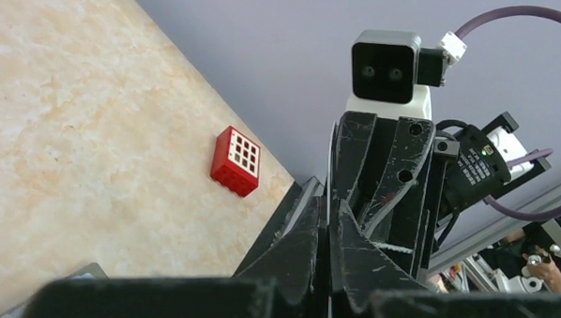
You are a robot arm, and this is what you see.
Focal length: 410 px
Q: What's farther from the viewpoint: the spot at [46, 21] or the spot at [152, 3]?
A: The spot at [152, 3] lies farther out.
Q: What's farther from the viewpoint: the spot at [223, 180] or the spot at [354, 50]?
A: The spot at [223, 180] lies farther out.
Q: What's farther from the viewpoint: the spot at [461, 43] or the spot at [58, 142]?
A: The spot at [58, 142] lies farther out.
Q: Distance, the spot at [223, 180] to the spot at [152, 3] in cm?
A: Roughly 40.0 cm in a straight line.
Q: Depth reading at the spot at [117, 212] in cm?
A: The camera is 44.3 cm from the spot at [117, 212].
